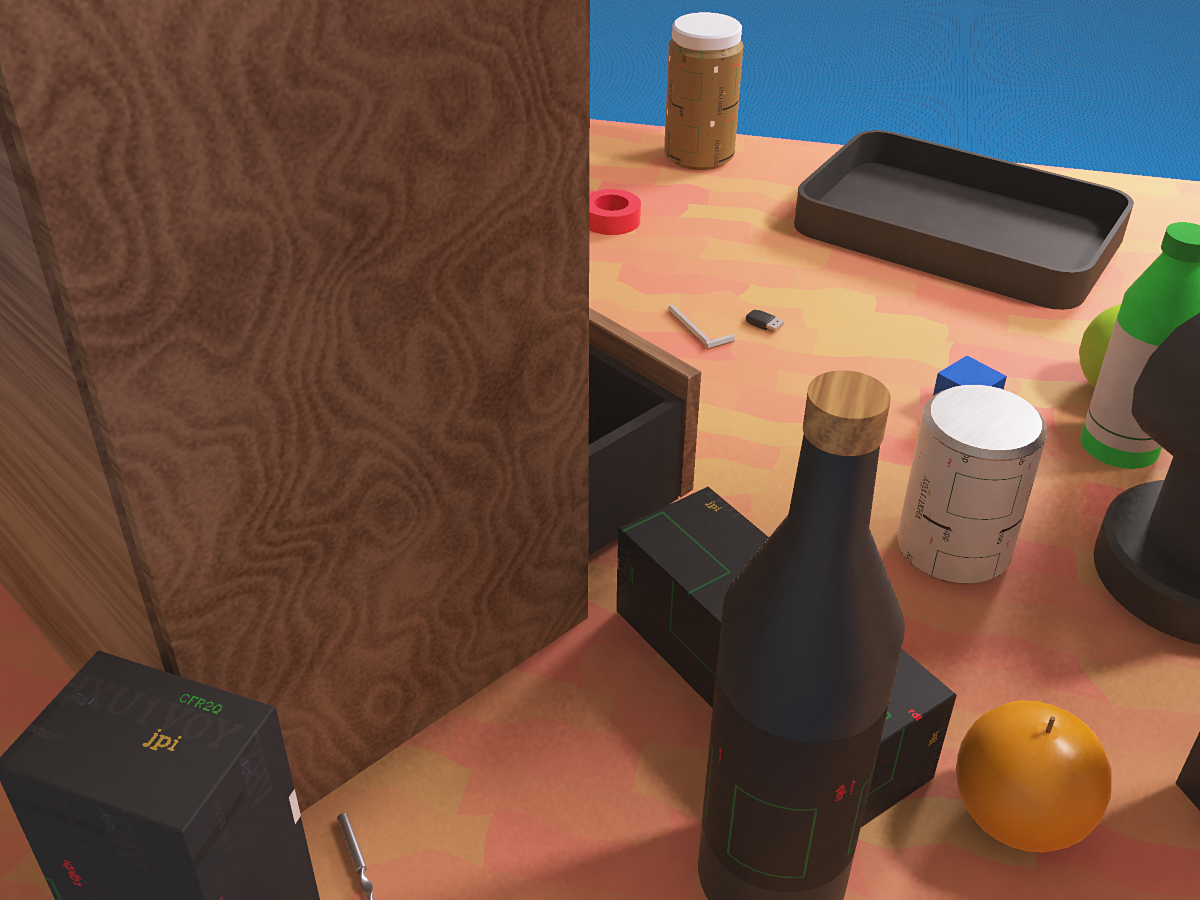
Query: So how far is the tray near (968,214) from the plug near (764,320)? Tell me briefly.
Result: Looks like 28.9 cm.
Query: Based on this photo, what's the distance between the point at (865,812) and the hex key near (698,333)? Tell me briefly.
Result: Estimated: 46.9 cm.
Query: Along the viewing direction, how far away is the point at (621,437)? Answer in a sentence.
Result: Its depth is about 76.9 cm.
